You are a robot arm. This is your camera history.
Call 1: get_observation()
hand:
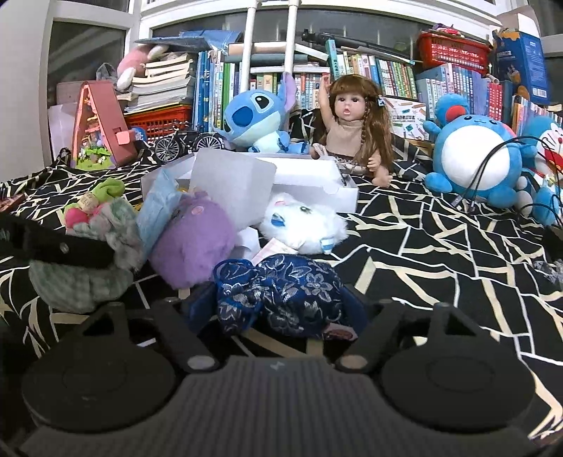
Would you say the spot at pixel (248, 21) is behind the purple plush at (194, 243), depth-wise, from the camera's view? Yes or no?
yes
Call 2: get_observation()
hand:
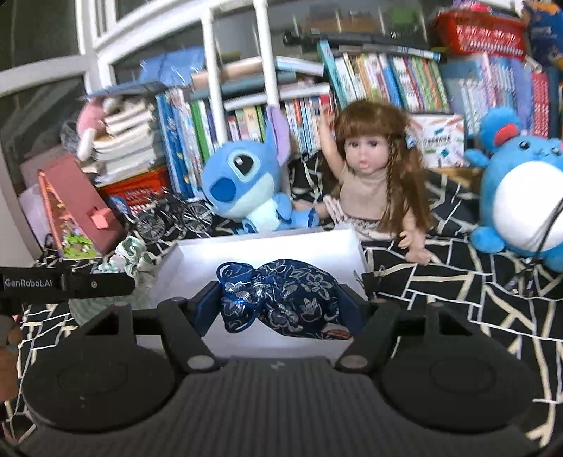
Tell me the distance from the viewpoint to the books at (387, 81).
42.0cm
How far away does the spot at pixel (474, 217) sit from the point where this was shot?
36.8cm
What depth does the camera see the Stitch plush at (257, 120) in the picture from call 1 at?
51.6cm
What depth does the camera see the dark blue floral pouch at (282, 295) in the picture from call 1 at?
14.1cm
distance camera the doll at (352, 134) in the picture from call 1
51.0cm
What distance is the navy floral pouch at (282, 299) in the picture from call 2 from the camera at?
14.3cm
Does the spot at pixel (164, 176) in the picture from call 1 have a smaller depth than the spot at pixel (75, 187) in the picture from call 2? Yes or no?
yes
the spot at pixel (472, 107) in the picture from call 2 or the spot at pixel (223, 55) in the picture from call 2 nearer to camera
the spot at pixel (472, 107) in the picture from call 2
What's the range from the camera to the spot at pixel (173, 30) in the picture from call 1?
74.8cm
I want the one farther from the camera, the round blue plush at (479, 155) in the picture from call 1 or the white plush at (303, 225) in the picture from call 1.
the round blue plush
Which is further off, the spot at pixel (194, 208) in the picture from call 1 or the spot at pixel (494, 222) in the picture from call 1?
the spot at pixel (494, 222) in the picture from call 1
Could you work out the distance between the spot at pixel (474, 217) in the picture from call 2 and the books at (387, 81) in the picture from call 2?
30.1cm
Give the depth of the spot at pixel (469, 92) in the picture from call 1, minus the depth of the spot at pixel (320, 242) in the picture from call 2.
10.0cm
